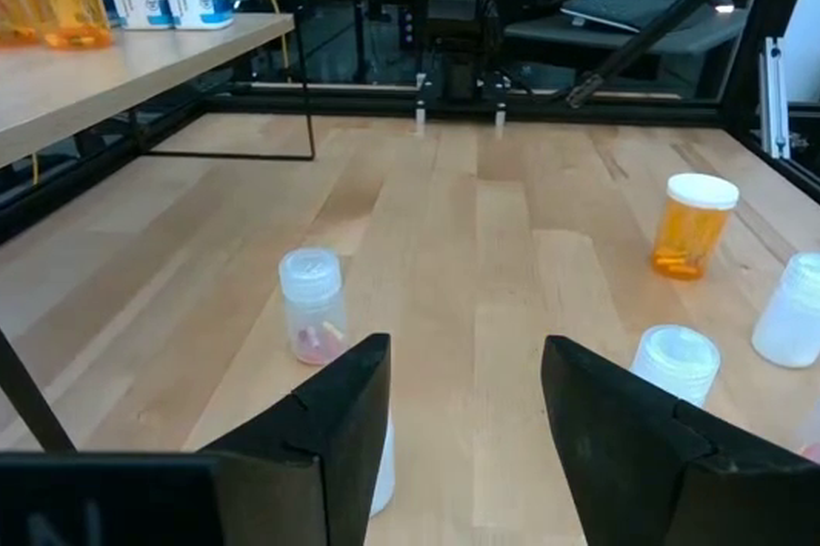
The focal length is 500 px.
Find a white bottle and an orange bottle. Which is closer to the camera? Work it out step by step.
White bottle: pixel (193, 17), depth ≈ 38.6 cm
Orange bottle: pixel (702, 200), depth ≈ 33.1 cm
Comparison: 33.1 < 38.6
Answer: orange bottle
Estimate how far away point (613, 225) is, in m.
0.439
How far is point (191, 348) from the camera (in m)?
0.302
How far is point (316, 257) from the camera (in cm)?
27.2
